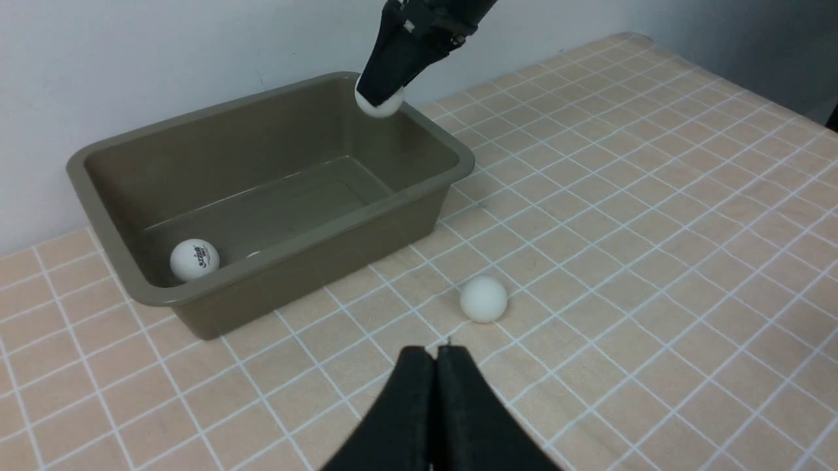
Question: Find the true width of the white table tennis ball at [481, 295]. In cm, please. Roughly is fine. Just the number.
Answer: 4

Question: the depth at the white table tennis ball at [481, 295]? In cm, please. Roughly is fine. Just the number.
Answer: 50

